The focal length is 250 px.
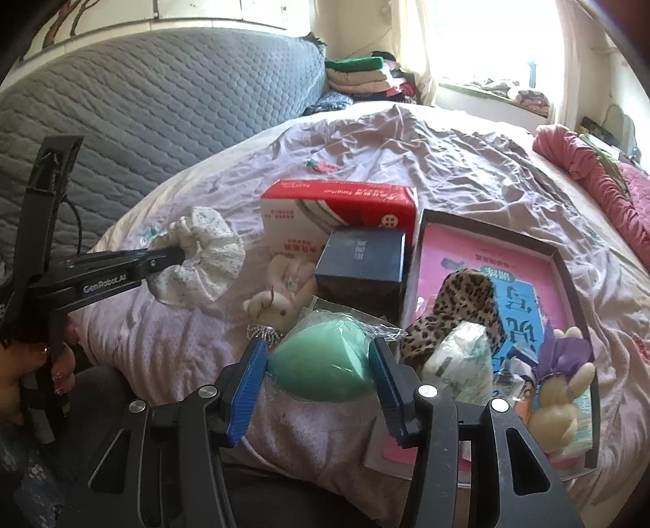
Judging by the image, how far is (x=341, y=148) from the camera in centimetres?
57.5

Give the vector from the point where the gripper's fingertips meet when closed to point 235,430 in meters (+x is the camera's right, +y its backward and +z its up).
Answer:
(-0.029, 0.062, -0.013)

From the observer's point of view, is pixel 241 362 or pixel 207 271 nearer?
pixel 241 362

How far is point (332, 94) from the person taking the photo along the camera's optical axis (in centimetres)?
135.0

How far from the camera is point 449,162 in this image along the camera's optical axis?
0.520 metres

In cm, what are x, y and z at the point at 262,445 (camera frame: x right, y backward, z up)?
(-4.5, -16.1, -13.0)

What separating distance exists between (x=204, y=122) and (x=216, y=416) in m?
0.891

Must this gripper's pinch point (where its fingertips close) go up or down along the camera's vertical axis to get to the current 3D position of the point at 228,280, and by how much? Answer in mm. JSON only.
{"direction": "up", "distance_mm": 34}

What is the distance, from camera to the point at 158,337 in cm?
22.9

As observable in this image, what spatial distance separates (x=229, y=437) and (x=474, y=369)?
134mm

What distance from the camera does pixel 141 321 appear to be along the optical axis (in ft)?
0.813

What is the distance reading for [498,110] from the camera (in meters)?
1.770

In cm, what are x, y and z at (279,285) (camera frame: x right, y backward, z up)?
(-4.1, -24.6, -0.7)

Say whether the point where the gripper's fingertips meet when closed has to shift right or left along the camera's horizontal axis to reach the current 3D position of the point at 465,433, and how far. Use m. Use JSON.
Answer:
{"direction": "right", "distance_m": 0.045}

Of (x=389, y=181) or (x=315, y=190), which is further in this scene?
(x=389, y=181)

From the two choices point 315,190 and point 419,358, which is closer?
point 419,358

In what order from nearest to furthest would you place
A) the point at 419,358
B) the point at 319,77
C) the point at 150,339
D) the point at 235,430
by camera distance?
the point at 235,430
the point at 419,358
the point at 150,339
the point at 319,77

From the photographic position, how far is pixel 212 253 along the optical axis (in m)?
0.199

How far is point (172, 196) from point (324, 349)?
548 mm

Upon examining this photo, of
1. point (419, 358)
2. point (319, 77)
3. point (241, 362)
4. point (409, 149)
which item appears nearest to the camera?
point (241, 362)

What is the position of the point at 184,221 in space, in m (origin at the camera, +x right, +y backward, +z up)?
(-0.119, -0.193, 0.050)

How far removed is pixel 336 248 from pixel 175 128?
703 mm

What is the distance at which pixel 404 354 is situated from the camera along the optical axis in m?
0.164

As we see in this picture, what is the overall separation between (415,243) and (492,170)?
500mm

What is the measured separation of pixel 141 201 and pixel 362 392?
665 mm

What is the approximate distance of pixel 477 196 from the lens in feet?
1.282

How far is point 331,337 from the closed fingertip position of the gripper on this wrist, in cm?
2.4
